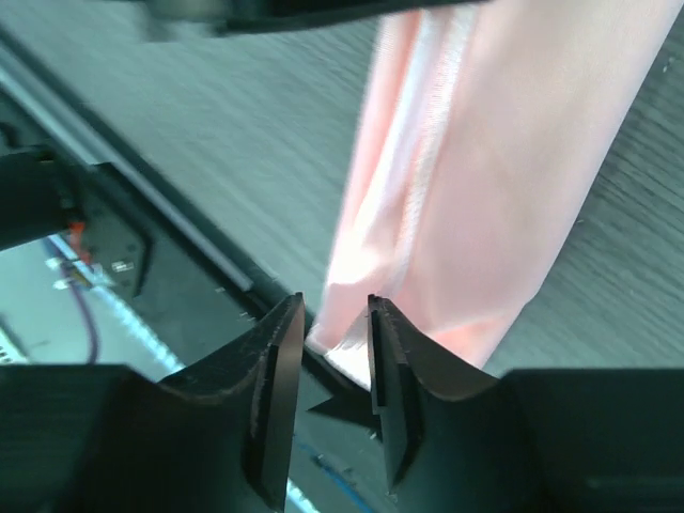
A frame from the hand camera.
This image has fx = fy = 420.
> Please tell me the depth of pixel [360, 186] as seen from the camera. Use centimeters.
Roughly 17.5 cm from the viewpoint.
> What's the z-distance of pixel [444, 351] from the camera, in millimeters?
Maybe 94 mm.
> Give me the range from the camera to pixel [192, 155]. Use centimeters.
Around 23.4 cm.
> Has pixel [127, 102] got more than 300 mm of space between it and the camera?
nope
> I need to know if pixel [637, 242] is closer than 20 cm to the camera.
yep
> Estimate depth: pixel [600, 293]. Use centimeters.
Depth: 14.5 cm.
